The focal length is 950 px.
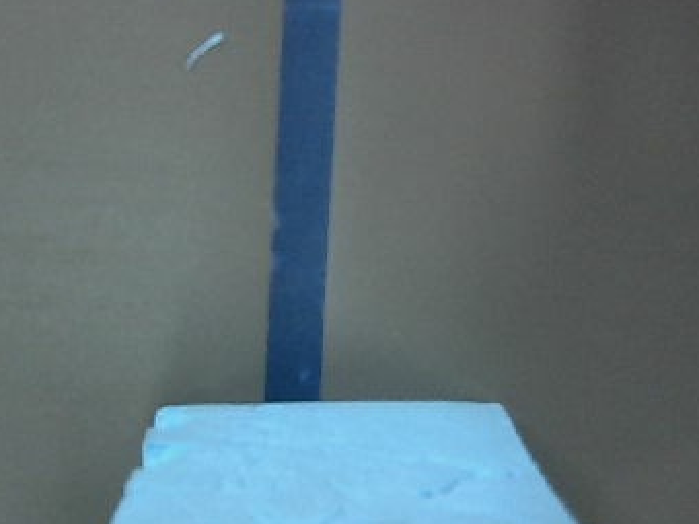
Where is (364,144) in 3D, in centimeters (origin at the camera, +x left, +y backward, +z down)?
(-0.3, -16.7, -2.0)

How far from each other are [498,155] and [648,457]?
61mm

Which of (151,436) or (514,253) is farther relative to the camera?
(514,253)

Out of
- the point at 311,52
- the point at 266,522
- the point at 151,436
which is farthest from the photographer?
the point at 311,52

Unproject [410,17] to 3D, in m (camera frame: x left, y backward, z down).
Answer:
(-0.010, -0.165, -0.041)

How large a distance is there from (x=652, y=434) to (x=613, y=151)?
0.168 feet

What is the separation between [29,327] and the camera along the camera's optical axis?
0.169 meters

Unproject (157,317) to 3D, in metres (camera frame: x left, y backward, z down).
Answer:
(0.035, -0.170, 0.010)

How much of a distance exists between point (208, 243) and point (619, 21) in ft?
0.259

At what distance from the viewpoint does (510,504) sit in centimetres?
12.6

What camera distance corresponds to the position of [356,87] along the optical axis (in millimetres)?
166

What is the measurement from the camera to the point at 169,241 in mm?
168

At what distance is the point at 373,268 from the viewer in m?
0.170

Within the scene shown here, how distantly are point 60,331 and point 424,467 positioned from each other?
0.074 m

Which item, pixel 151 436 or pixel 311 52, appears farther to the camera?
pixel 311 52

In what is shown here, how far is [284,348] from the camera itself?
0.562ft

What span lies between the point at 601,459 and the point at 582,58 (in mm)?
71

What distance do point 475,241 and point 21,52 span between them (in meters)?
0.086

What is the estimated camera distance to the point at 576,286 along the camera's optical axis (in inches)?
6.75

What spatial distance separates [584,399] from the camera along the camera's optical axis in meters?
0.174

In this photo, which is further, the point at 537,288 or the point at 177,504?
the point at 537,288

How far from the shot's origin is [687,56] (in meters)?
0.167

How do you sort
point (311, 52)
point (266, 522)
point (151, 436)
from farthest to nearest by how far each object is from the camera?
point (311, 52) > point (151, 436) > point (266, 522)
